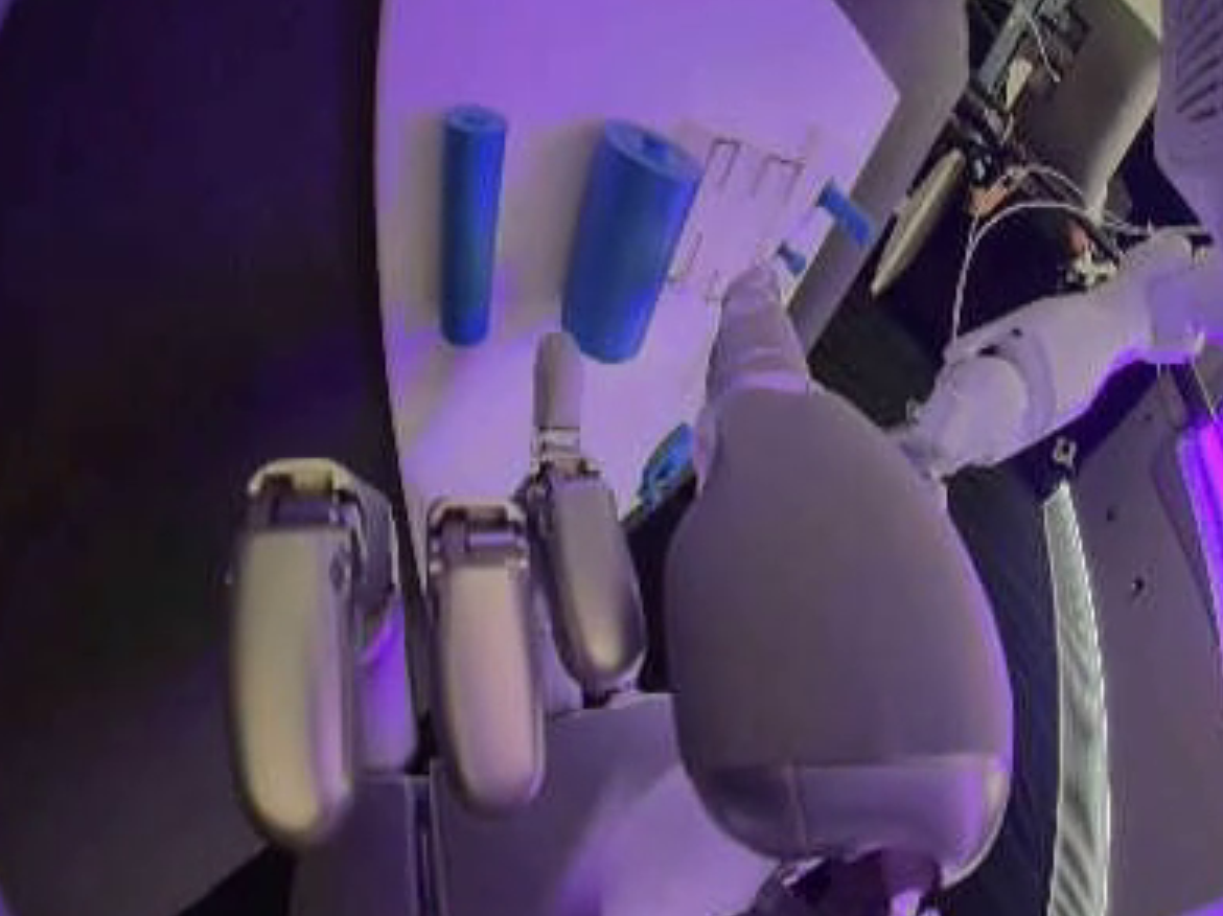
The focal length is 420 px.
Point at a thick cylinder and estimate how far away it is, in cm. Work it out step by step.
Pixel: (628, 239)
Edge pixels: (576, 230), (671, 261)
Span in pixels = √((671 − 576)² + (261 − 230)²) = 100 px
Real span ≈ 3.0 cm
Distance = focal length × real span ÷ span in pixels = 420 × 3.0 ÷ 100 = 12.6 cm
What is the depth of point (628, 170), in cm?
10.3
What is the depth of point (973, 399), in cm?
33.1
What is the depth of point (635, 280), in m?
0.125
